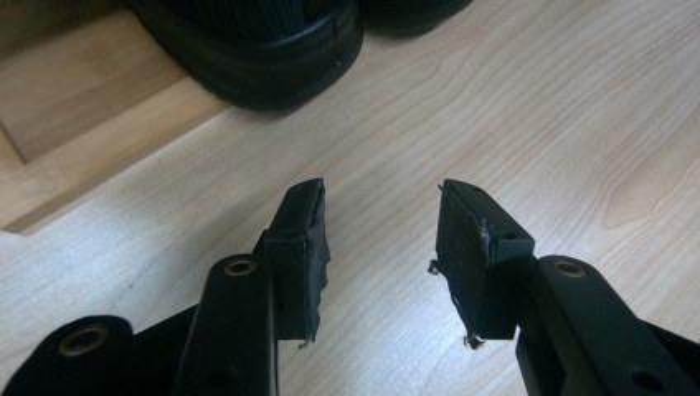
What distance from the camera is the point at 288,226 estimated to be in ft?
0.265

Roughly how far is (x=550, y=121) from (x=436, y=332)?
0.140m

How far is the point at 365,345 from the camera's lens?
0.534 ft

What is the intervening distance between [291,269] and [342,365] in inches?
3.97

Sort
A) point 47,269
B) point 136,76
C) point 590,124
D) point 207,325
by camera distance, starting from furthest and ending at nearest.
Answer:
1. point 590,124
2. point 136,76
3. point 47,269
4. point 207,325

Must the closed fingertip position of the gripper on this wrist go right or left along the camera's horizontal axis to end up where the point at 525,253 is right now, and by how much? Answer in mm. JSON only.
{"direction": "right", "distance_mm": 27}

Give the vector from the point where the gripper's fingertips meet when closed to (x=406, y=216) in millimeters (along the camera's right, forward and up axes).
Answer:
(19, 70, -3)

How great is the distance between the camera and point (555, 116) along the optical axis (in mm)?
211

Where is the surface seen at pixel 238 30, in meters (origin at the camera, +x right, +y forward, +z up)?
(-0.041, 0.132, 0.062)

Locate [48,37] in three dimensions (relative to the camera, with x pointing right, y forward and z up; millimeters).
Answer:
(-149, 177, 80)

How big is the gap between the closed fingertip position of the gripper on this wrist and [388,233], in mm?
68

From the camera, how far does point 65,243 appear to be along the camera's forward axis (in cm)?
15.8

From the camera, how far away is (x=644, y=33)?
9.42 inches

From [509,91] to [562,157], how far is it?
4.9cm

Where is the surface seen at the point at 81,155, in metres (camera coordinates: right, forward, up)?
(-0.120, 0.160, 0.019)

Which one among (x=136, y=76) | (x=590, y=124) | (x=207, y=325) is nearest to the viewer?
(x=207, y=325)

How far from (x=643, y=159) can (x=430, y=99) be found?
0.133 m

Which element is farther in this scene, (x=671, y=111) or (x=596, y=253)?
(x=671, y=111)

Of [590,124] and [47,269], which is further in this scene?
[590,124]

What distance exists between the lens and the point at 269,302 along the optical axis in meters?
0.064

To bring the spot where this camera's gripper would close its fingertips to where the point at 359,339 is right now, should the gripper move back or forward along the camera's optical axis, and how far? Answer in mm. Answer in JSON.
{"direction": "forward", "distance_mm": 51}

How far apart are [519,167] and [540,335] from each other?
0.148 m

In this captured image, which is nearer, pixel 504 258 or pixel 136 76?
pixel 504 258

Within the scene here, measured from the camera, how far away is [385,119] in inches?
7.70

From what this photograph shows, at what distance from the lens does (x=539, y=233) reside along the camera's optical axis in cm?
18.9

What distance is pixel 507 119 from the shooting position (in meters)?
0.206
